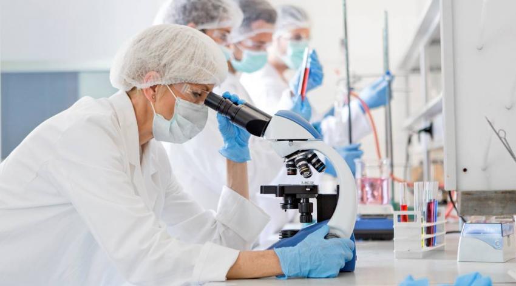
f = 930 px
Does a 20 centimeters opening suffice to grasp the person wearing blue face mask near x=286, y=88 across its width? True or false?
False.
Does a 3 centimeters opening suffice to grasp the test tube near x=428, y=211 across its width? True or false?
True.
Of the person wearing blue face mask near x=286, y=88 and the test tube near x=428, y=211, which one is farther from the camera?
The person wearing blue face mask.
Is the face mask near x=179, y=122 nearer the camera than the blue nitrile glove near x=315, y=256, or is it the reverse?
The blue nitrile glove.
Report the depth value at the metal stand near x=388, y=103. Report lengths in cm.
329.2 centimeters.
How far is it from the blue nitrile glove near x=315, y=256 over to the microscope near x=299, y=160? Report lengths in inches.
6.8 inches.
